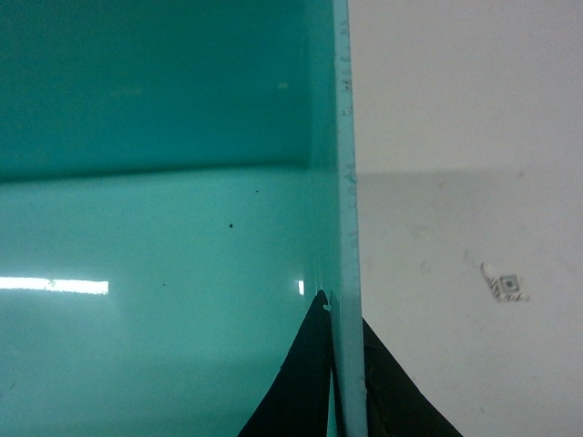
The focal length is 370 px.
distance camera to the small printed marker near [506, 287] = 0.173 meters
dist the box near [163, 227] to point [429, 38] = 0.186 meters
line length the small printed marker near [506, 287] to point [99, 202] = 0.203 meters
